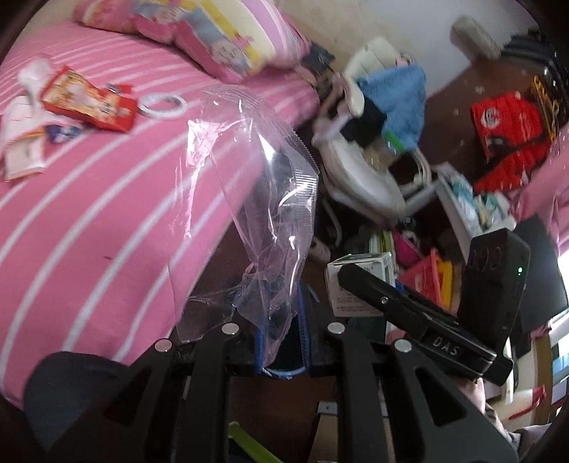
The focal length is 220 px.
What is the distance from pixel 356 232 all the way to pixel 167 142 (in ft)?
3.768

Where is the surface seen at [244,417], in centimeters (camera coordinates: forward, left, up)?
(54.2, 13.0, -63.1)

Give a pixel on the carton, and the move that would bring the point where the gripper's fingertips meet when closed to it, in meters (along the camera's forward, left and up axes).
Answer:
(353, 302), offset (0.025, -0.054, -0.019)

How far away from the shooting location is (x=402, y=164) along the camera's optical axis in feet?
3.504

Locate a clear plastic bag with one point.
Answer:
(256, 199)

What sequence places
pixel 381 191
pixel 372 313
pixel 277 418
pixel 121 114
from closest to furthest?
pixel 372 313
pixel 121 114
pixel 277 418
pixel 381 191

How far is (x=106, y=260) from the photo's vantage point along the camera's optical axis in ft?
0.619

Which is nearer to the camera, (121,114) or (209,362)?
(209,362)

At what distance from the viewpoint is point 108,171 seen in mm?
216

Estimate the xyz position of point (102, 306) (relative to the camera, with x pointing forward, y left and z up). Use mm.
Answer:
(168, 197, -81)

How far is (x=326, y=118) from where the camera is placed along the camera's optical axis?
93.8 cm

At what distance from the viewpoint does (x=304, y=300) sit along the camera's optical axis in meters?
0.099

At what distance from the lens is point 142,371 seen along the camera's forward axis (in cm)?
4.9

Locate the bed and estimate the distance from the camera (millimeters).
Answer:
(106, 221), 198 millimeters

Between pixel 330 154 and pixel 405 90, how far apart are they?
2.384ft

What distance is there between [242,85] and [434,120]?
4.194 ft

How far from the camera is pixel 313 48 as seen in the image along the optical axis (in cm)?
102.5

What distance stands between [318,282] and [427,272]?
1.724 feet

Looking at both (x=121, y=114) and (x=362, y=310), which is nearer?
(x=362, y=310)

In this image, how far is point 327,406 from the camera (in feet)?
2.133
